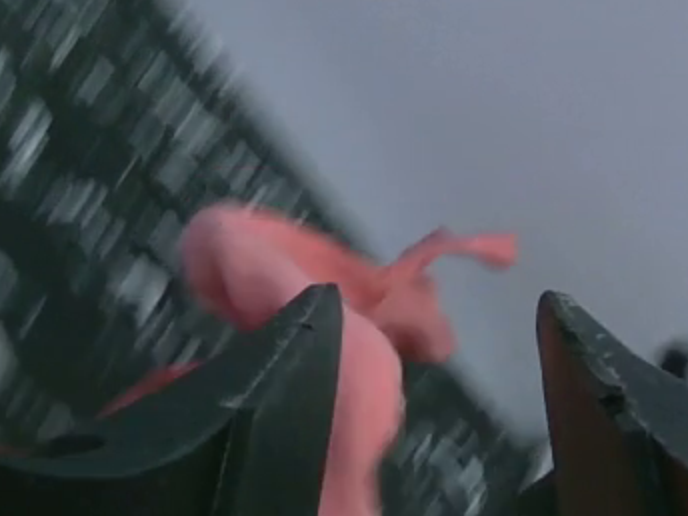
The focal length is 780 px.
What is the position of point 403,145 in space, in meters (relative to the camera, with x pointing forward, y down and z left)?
(0.827, -0.121, -0.064)

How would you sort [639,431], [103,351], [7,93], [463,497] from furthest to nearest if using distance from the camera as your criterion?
[463,497]
[7,93]
[103,351]
[639,431]

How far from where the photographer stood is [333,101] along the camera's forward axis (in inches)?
33.26

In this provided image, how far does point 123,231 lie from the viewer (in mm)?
651

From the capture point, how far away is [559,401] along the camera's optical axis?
0.420 ft

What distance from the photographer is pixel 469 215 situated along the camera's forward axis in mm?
823

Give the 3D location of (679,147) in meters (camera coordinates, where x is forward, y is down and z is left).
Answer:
(0.695, -0.104, -0.314)

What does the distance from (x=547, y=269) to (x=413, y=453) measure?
0.772ft

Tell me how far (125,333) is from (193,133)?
23.4 cm

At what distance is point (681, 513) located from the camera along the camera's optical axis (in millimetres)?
60

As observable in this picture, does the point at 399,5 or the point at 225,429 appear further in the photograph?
the point at 399,5

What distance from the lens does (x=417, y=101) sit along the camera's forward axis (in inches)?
31.47

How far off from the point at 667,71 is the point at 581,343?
25.40 inches

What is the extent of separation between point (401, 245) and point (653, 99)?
320mm

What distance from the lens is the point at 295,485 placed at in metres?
0.114

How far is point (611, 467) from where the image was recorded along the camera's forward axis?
86 millimetres

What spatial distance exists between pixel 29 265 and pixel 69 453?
541 mm

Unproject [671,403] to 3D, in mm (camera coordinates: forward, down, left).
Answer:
(88, 17, -38)

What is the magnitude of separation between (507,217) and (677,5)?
0.885 feet

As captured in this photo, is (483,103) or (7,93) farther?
(483,103)

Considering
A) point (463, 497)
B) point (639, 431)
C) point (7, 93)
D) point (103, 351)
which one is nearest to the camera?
point (639, 431)

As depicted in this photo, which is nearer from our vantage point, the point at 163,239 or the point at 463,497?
the point at 163,239

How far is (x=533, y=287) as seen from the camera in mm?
822
